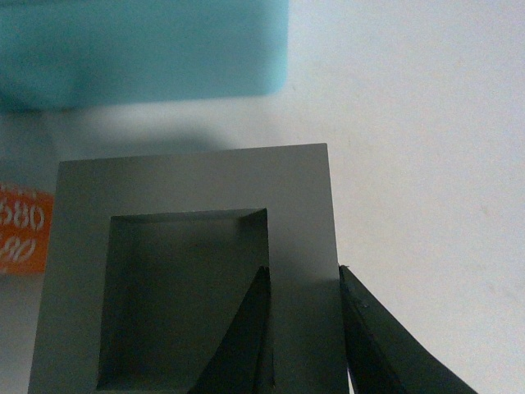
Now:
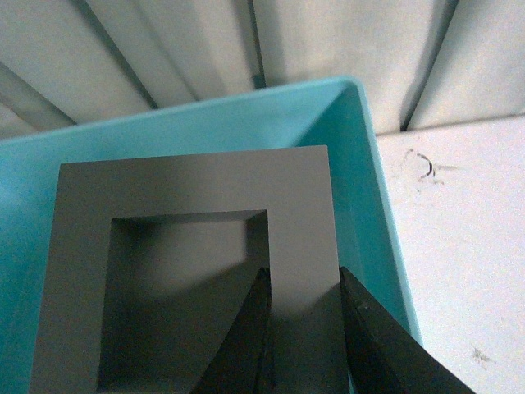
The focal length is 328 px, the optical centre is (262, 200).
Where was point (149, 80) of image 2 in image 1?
out of view
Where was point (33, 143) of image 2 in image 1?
out of view
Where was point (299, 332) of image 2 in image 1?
moved
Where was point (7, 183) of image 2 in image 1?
out of view
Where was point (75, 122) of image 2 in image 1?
out of view
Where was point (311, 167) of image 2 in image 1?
moved
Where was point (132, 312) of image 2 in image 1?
on the gripper
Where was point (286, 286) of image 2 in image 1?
moved
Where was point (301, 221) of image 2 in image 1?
moved
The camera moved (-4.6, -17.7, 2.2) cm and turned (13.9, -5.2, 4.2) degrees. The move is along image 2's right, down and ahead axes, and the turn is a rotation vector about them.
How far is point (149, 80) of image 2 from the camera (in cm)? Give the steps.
Match in image 1: out of view, so can't triangulate
Depth by eye ≈ 21.7 cm
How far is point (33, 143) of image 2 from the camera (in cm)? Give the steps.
Match in image 1: out of view, so can't triangulate
Depth by eye ≈ 24.2 cm
